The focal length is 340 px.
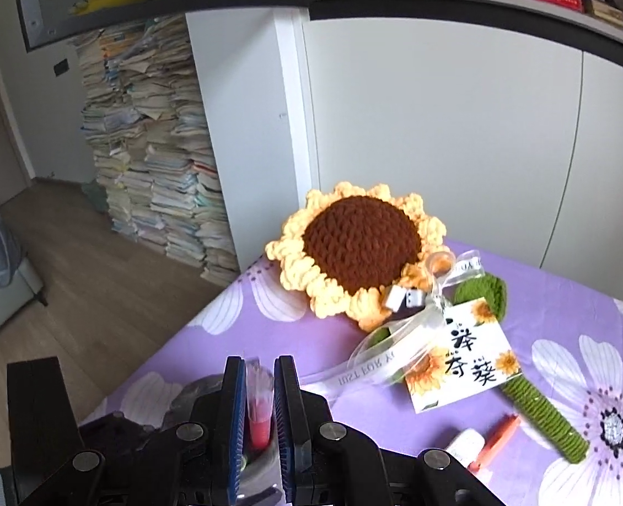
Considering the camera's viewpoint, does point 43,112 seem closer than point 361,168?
No

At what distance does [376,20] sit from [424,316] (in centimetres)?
52.0

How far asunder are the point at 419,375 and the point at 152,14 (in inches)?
19.27

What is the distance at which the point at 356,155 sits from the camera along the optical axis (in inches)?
27.05

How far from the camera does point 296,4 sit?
0.51 m

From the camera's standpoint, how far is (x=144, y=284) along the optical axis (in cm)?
121.2

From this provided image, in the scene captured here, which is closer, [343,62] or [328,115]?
[343,62]

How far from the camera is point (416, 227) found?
1.269ft

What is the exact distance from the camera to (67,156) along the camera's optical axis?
2.08 m

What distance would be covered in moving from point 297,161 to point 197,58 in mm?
333

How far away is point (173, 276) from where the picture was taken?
4.068 ft

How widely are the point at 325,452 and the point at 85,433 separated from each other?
0.19 m

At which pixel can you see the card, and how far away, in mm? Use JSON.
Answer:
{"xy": [461, 364], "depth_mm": 268}

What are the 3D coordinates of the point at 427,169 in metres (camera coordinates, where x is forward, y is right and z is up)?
(0.624, 0.228, 0.163)

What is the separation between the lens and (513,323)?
0.33 m

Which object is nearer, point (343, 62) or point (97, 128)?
point (343, 62)

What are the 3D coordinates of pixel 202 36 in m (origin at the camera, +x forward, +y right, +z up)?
(0.603, -0.214, 0.477)

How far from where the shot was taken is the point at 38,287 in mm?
1069
